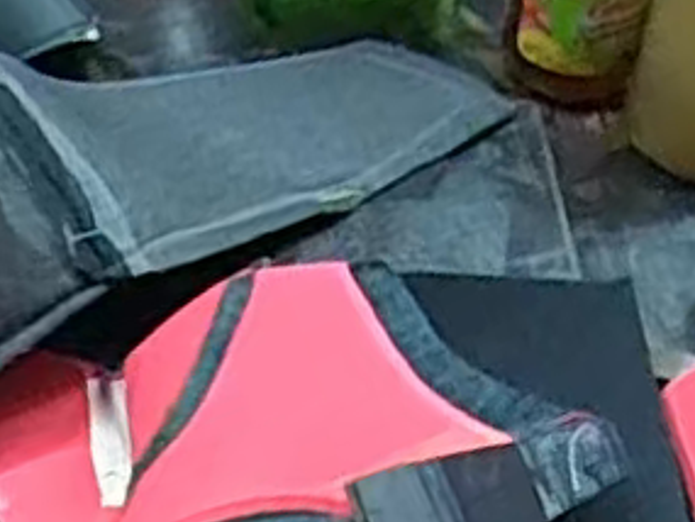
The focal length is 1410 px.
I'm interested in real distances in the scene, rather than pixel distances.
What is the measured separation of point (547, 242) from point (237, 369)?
161 millimetres

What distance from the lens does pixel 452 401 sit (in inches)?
14.01

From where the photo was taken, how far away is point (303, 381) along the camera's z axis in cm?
37.3

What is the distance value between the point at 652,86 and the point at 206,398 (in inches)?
10.42

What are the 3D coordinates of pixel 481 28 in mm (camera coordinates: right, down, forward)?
(60, -104, 629)

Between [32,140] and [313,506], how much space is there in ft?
0.507

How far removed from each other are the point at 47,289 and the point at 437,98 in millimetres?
192

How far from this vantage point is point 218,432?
0.378 m

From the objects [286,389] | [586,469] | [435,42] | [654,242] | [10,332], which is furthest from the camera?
[435,42]

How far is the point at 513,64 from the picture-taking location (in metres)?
0.608

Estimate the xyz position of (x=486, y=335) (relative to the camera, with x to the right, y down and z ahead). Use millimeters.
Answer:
(37, 20, 379)

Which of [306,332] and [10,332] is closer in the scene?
[306,332]

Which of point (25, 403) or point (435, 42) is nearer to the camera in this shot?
point (25, 403)

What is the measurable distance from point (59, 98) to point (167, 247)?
6.6 cm

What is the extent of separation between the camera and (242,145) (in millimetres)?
508

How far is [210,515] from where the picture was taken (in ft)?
1.204

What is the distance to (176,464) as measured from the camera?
1.255 ft

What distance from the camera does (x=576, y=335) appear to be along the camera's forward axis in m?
0.380

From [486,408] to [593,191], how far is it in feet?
0.764

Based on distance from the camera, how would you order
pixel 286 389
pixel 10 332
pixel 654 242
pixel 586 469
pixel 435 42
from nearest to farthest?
pixel 586 469, pixel 286 389, pixel 10 332, pixel 654 242, pixel 435 42

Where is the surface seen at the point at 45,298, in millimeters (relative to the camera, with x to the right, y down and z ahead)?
(-91, 11, 431)

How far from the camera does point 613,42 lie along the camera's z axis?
0.571 m
